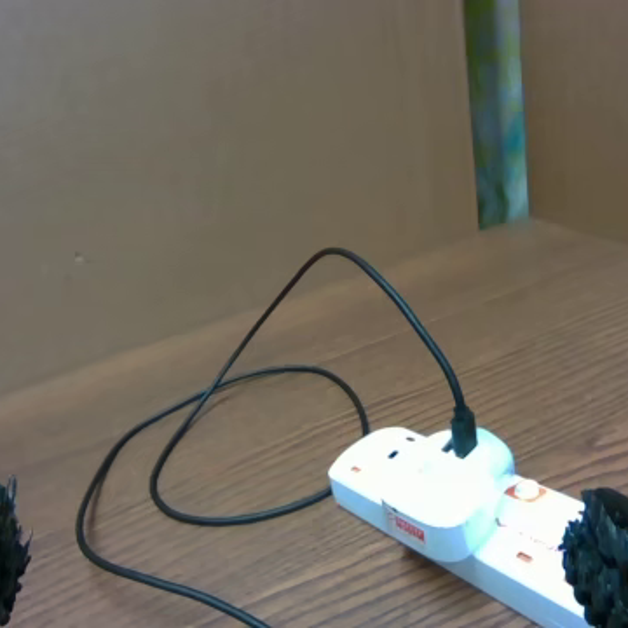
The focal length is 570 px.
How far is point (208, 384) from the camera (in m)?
0.532
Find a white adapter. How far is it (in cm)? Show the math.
Position in the image: (470, 513)
Endpoints: (446, 567), (512, 456)
Apparent size = √((512 - 446)² + (567 - 456)²) = 129 px
Physical size ≈ 6.5 cm
Depth = focal length · physical size / apparent size = 570 · 6.5 / 129 = 28.7 cm
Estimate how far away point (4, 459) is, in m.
0.488
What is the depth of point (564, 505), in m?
0.288
